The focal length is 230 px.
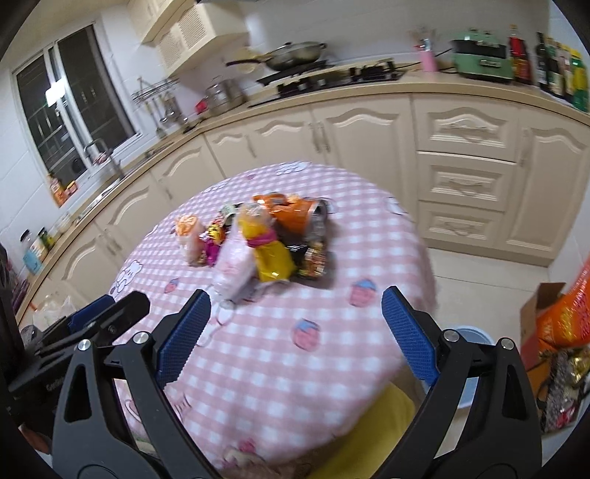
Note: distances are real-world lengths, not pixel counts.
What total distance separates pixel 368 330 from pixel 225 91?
172.6 cm

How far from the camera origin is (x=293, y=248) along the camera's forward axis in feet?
0.844

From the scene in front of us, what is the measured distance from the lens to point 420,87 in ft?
1.817

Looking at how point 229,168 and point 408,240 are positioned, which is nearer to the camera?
point 408,240

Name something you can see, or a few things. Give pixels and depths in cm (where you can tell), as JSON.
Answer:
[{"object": "orange packet", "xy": [291, 212], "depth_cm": 25.2}, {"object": "blue bin", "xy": [469, 390]}, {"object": "table", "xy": [295, 368], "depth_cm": 16.8}, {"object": "pink bag", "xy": [234, 266], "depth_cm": 23.9}]

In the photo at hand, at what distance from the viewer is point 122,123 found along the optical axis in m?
1.288

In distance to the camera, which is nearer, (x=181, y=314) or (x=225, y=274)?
(x=181, y=314)

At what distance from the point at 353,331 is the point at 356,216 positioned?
0.512 feet

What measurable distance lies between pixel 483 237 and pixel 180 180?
1631 mm

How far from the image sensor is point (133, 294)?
4.53 inches

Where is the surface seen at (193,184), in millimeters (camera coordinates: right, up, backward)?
(-641, 264, -1304)

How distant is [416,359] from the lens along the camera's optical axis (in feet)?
0.229

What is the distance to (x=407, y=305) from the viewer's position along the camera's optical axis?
92mm

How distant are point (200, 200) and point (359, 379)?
497mm

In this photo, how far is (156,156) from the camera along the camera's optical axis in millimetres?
1070

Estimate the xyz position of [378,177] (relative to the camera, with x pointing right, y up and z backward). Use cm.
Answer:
(34.5, 20.8, -90.1)

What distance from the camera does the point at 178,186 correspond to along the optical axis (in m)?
1.216

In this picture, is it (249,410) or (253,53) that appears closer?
(249,410)
